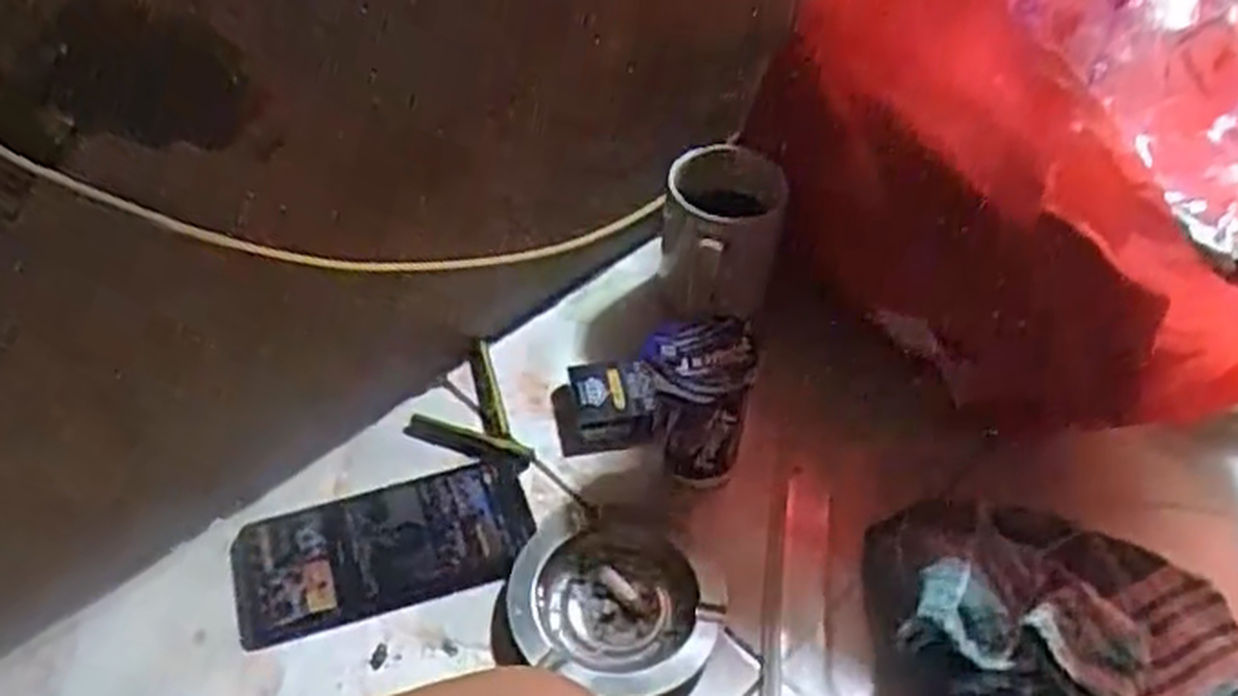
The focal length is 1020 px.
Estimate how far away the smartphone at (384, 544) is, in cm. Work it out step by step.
Opposite edges: (235, 592), (531, 509)
True span across the line of sight ≈ 17.9 cm
Apparent span = √((531 − 235)² + (592 − 509)²) = 307 px
Distance = focal length × true span ÷ apparent span = 1020 × 17.9 ÷ 307 = 59.5 cm
